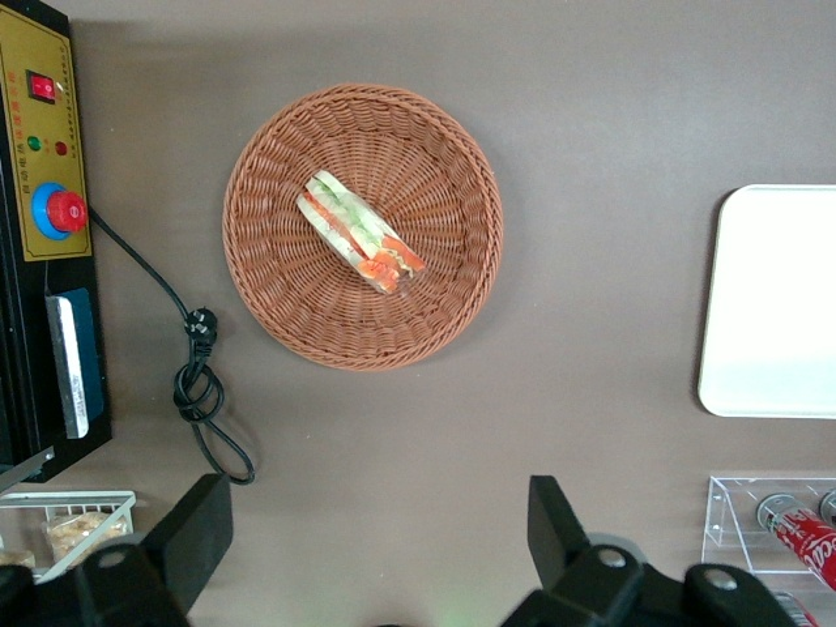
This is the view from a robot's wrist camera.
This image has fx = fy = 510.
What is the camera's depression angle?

80°.

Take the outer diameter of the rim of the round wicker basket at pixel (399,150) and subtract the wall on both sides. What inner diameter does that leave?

27.3 centimeters.

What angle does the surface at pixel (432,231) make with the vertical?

86°.

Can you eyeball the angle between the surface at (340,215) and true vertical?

48°.

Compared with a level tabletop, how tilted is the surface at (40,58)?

86°.

